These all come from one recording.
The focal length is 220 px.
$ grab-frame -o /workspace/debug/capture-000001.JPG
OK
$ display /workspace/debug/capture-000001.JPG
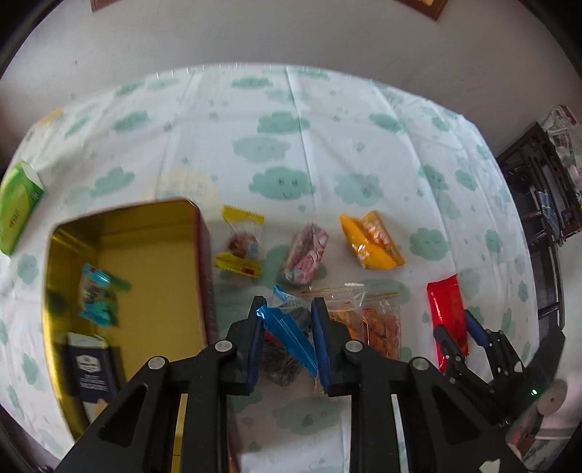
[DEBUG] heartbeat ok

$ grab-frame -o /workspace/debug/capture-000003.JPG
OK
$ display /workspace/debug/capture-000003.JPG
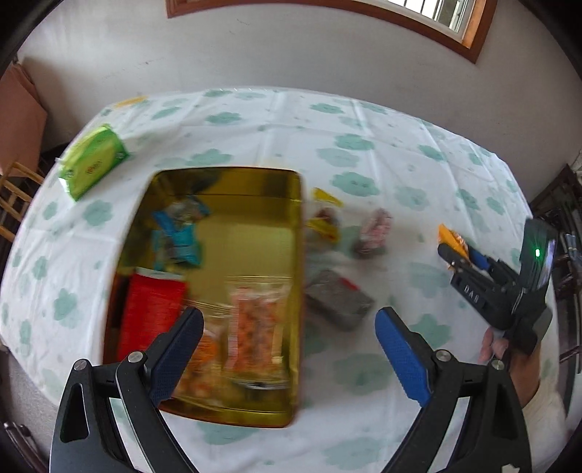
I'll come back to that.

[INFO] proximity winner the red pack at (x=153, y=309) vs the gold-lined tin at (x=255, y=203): The red pack.
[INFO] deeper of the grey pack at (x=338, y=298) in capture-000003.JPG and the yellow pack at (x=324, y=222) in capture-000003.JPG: The yellow pack.
